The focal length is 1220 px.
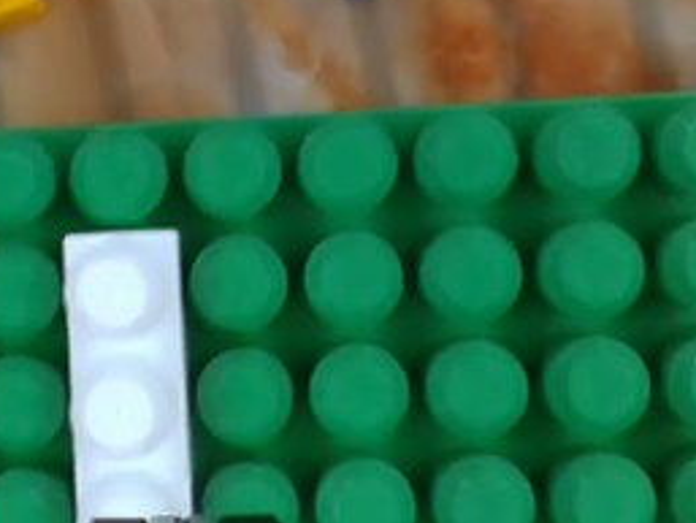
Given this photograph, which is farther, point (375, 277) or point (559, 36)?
point (559, 36)

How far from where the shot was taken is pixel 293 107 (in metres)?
0.371

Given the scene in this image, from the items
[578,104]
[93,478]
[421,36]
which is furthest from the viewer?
[421,36]

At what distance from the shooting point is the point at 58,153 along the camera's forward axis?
0.344 metres

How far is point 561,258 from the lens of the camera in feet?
1.113

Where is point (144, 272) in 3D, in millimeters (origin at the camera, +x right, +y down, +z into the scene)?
(-54, 3, 321)

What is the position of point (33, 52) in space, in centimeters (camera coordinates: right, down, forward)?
(-9.6, -6.4, 36.6)

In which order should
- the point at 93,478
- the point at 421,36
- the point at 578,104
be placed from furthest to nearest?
the point at 421,36 → the point at 578,104 → the point at 93,478

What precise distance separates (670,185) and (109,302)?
155mm

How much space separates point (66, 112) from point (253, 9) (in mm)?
65

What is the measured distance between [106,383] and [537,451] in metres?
0.122

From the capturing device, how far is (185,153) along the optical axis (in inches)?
13.63

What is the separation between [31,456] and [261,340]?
74 millimetres

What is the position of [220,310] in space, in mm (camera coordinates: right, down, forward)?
(-35, 14, 336)

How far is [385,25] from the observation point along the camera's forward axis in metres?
0.371

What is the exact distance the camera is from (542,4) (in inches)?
14.70

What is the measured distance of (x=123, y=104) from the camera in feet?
1.207

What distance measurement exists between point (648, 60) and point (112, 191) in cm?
16.4

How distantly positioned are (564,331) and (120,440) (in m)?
0.126

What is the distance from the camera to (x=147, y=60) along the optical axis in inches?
14.48

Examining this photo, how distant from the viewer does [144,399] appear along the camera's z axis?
0.319 meters

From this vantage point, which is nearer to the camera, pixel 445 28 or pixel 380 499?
pixel 380 499
